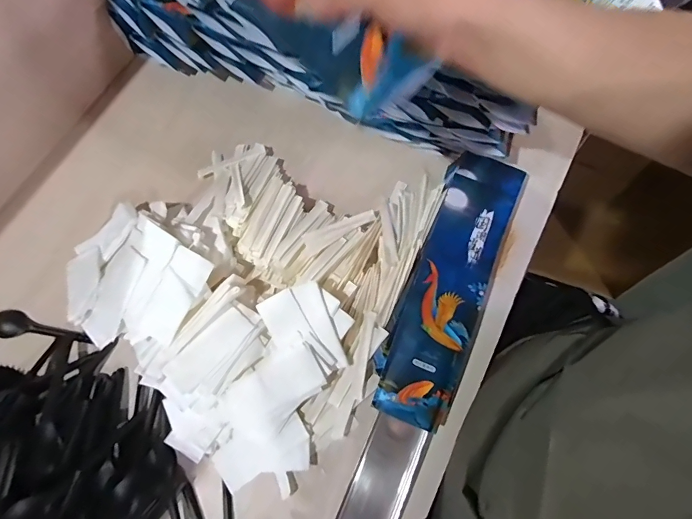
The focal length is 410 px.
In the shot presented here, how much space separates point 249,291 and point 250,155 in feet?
0.574

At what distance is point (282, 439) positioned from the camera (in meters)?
0.416

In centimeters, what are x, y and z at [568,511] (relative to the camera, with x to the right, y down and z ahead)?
(13.2, 15.0, 24.1)

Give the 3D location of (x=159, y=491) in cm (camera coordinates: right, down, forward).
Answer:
(-18.4, 22.9, 40.0)

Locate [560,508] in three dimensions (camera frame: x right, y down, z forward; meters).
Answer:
(0.130, 0.151, 0.247)

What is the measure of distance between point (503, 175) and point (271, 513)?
1.463ft

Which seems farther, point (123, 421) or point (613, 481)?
point (123, 421)

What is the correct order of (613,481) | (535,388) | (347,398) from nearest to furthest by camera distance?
(613,481)
(535,388)
(347,398)

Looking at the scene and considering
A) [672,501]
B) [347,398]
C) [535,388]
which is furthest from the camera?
[347,398]

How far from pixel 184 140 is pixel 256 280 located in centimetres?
24.1

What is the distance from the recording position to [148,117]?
0.565m

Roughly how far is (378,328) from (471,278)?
114 millimetres

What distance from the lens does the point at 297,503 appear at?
409 mm

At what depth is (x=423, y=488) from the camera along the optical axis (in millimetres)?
408

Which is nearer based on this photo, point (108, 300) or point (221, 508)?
point (221, 508)

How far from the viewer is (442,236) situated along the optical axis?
1.492 ft

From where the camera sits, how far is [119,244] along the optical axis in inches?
18.56

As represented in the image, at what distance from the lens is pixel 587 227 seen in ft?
3.485

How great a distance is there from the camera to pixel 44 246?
1.678 ft

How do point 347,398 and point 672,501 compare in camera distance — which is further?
point 347,398

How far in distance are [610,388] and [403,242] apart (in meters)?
0.252

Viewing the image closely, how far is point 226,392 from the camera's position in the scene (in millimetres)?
415

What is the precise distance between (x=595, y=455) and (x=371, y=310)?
238 millimetres
